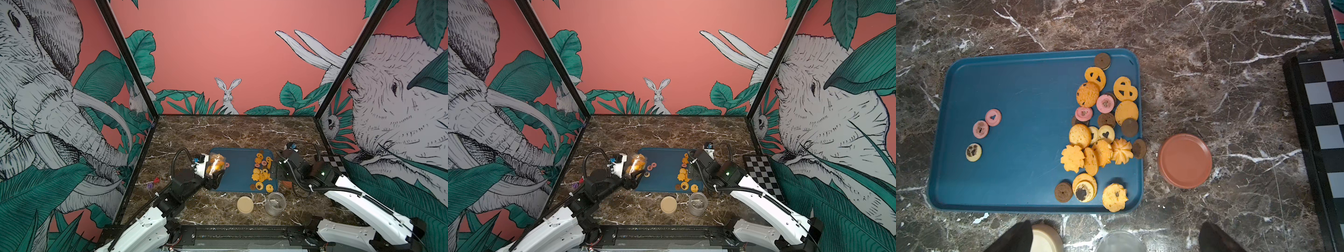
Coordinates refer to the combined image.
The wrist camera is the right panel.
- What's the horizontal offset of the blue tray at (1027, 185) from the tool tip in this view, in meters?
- Approximately 0.153 meters to the left.
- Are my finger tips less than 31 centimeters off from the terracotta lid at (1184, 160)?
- Yes.
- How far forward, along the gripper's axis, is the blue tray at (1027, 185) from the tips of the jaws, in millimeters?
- That'd be 173 millimeters.
